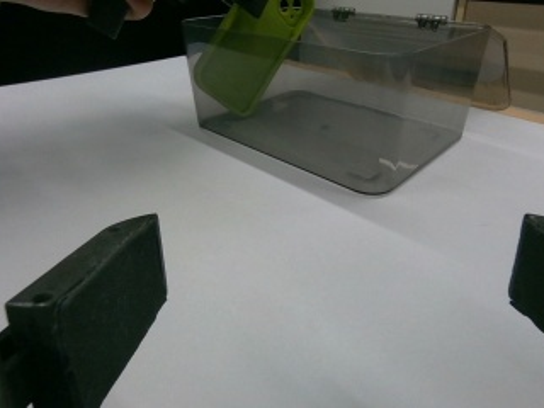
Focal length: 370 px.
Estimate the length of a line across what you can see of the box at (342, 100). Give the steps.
True size ~ 25.2 cm
Edges: (195, 95), (470, 105)
Size in the image = sqrt((470 - 195)**2 + (105 - 95)**2) = 275 px
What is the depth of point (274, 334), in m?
0.168
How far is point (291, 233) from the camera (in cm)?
23.0
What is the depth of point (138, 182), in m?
0.284
